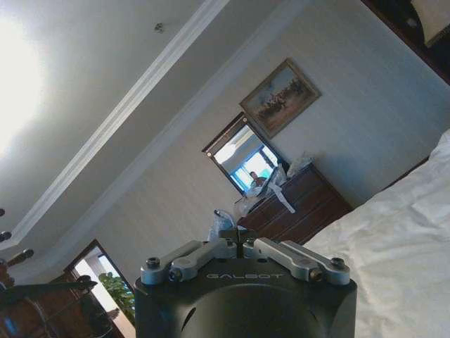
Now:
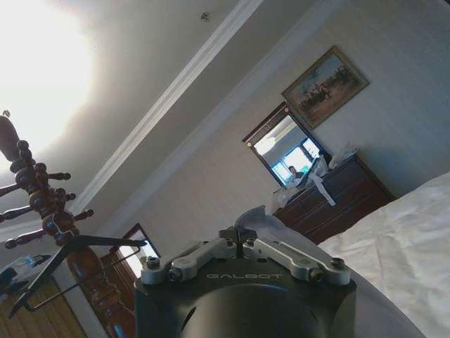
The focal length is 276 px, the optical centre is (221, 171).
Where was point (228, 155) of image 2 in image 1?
[188, 165]
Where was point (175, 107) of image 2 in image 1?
[131, 119]
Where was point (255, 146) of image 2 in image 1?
[215, 155]
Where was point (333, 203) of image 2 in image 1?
[293, 211]
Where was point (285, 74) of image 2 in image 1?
[243, 84]
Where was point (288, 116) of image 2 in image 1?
[246, 126]
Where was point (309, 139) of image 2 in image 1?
[267, 147]
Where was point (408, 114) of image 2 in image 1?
[357, 124]
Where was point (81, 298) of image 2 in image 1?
hidden
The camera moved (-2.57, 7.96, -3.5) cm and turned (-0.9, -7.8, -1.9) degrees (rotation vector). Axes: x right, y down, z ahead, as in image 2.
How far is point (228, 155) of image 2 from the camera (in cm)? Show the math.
Same point in image 1: (188, 165)
Lens distortion: small
With the camera's turn undone = (188, 165) rotated by (0.9, 7.8, 1.9) degrees = (226, 160)
Disparity in y = 160 - 155 = 5 px, too small to triangulate
Estimated depth: about 390.9 cm
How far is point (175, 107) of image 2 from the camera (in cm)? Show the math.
Same point in image 1: (131, 119)
Lens distortion: small
With the camera's turn undone = (131, 119) rotated by (0.9, 7.8, 1.9) degrees = (173, 114)
Disparity in y = 114 - 107 = 7 px, too small to triangulate
Estimated depth: about 311.9 cm
